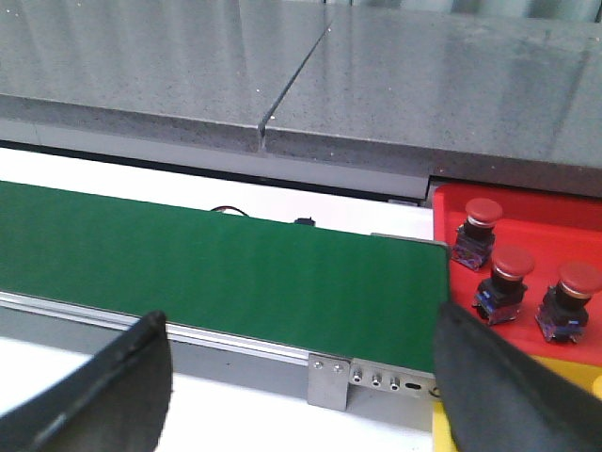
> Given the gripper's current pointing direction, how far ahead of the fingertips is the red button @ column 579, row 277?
27.2 centimeters
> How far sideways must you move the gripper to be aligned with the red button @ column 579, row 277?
24.4 centimeters right
